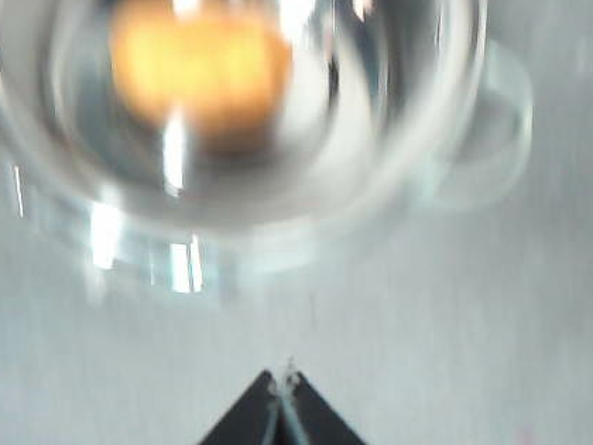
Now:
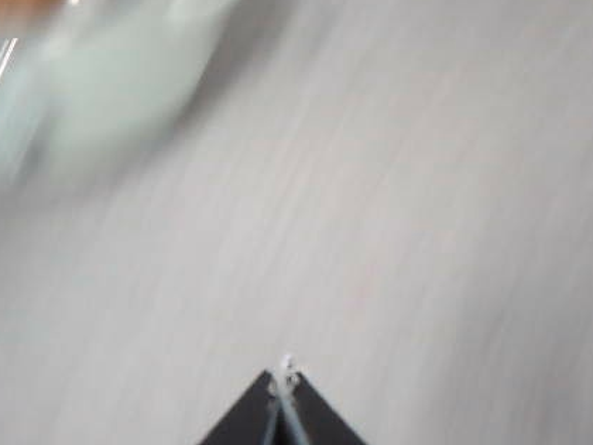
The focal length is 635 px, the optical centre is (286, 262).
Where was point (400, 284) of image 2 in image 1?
out of view
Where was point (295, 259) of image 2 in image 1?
[468, 401]
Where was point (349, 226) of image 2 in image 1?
[533, 372]
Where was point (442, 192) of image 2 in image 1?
out of view
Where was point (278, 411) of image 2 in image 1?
on the gripper
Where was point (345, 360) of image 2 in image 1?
out of view
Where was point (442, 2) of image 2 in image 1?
out of view
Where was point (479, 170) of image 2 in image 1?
out of view
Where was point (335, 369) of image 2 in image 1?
out of view
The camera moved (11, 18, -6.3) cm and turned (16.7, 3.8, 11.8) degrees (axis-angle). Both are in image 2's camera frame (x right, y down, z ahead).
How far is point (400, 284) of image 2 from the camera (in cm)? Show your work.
Same point in image 1: out of view, so can't triangulate
Depth by eye ≈ 43.3 cm
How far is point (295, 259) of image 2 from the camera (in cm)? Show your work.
Same point in image 1: (468, 401)
Lens distortion: small
Corrected for the turn = (468, 401) rotated by (-16.7, -3.8, -11.8) degrees = (486, 566)
Disparity in y = 566 - 259 = 307 px
Pixels from centre = 566 - 262 = 304 px
Depth = (focal length · move down - pixels from centre · move ahead) / disparity = (635 · 18 - 304 · (-6.3)) / 307 = (11430 - (-1915.2)) / 307 = 13345.2 / 307 = 43.5 cm
